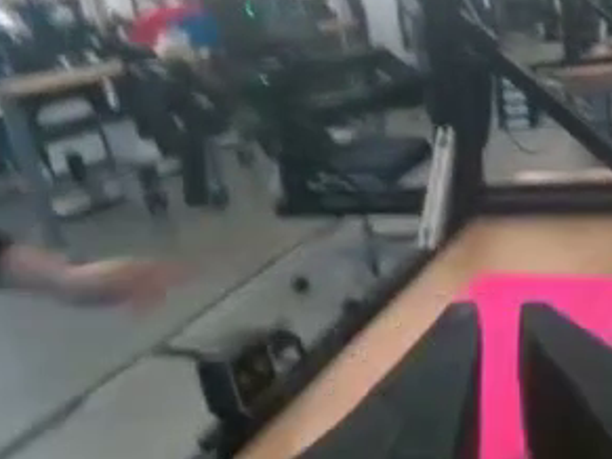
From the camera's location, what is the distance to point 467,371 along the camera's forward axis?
7.8 centimetres

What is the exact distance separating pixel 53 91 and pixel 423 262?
334.0 cm

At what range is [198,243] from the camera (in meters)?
3.30

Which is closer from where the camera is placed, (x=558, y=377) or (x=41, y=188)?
(x=558, y=377)

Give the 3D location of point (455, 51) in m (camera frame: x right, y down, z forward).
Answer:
(0.171, -0.202, 0.758)

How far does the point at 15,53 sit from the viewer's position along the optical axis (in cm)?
378.2

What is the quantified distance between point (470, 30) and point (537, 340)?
71.7cm

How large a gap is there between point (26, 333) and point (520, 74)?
2.49 meters

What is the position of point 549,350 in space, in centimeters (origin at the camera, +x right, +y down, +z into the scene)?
(3.2, 1.6, 8.4)

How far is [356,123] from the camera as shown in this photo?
92.4 centimetres

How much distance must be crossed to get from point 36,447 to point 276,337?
1633 millimetres

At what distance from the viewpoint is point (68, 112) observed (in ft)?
12.28

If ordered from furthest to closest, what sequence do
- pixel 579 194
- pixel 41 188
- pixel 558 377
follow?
pixel 41 188 > pixel 579 194 > pixel 558 377

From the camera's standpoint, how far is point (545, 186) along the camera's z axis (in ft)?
2.60

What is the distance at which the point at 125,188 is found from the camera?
152.43 inches

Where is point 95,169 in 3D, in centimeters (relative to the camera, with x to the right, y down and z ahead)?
(-106.4, -31.2, 381.0)

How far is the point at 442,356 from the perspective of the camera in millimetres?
83

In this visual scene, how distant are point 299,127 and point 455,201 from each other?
0.765ft

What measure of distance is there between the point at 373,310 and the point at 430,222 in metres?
0.17

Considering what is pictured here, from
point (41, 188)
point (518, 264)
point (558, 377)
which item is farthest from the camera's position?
point (41, 188)

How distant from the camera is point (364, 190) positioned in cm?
90.1

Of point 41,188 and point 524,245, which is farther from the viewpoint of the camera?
point 41,188

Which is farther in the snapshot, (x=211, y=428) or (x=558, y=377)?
(x=211, y=428)
